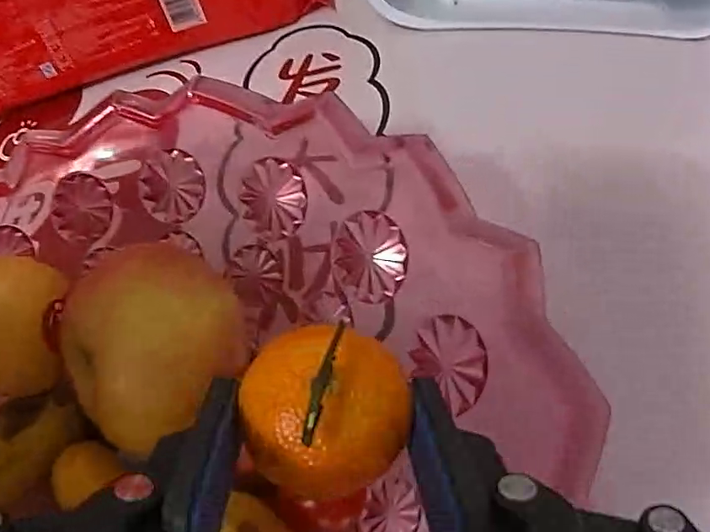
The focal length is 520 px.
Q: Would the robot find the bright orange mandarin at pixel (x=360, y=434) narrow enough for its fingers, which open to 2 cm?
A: No.
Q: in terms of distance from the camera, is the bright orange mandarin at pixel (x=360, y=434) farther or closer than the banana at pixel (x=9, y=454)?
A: Closer.
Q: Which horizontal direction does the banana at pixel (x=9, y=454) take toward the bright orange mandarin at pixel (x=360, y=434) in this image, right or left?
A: Right.
